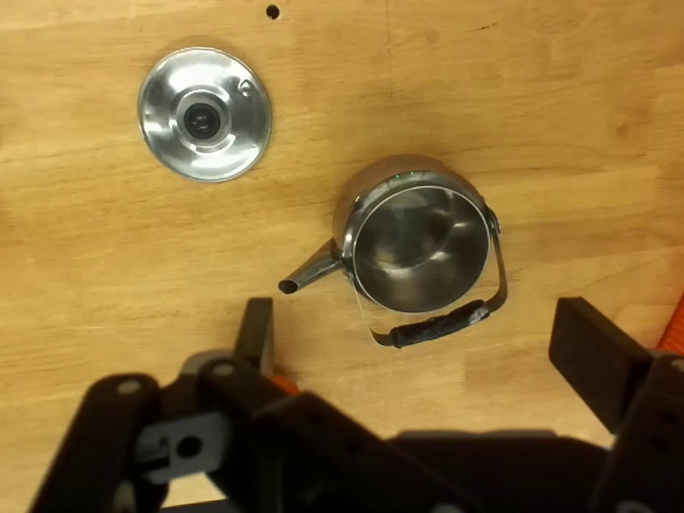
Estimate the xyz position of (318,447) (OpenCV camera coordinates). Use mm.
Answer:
(-4, 30, 83)

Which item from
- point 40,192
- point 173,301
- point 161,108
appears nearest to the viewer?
point 161,108

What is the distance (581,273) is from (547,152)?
0.391ft

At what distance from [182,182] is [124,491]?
0.347 metres

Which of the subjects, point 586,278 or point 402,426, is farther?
point 402,426

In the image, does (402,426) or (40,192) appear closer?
(40,192)

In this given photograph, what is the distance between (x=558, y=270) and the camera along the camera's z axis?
1.535ft

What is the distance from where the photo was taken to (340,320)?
0.467 metres

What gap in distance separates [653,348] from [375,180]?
0.342 meters

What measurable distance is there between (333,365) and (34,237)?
275mm

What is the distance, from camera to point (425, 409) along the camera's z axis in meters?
0.516

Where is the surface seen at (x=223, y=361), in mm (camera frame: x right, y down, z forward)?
(-26, 23, 114)

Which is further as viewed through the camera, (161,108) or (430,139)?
(430,139)

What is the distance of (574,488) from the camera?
0.276 ft

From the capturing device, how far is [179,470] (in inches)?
4.35

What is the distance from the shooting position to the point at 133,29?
35.7cm

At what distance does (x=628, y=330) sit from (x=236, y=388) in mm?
493

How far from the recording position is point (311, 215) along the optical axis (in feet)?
1.392

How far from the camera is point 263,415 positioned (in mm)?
91

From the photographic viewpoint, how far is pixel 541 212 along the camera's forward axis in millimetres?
444

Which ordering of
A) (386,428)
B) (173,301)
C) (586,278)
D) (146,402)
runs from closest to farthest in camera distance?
(146,402) → (173,301) → (586,278) → (386,428)

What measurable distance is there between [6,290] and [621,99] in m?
0.516

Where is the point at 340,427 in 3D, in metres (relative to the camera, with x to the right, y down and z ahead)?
(0.000, 0.029, 0.088)
